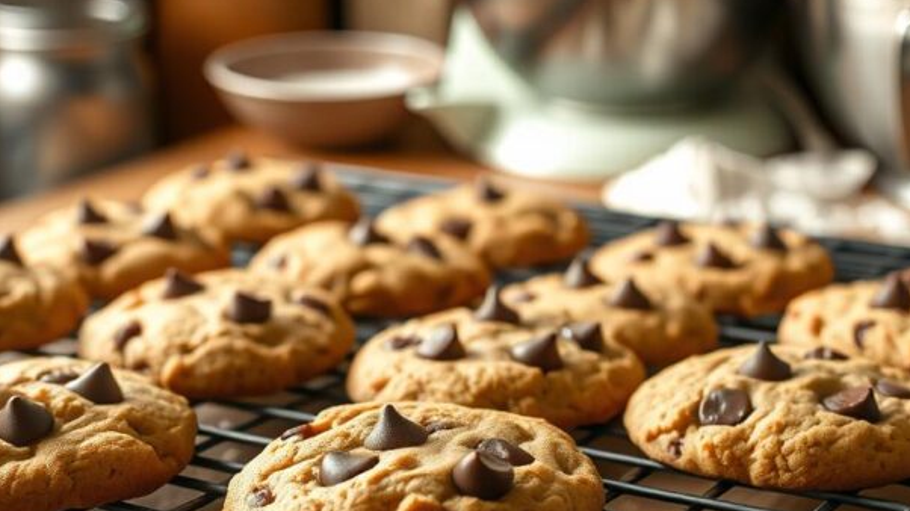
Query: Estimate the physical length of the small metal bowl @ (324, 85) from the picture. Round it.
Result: 0.1 m
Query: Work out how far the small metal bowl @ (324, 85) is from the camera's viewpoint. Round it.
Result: 1.4 m
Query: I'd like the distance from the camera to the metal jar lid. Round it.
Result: 1.3 m
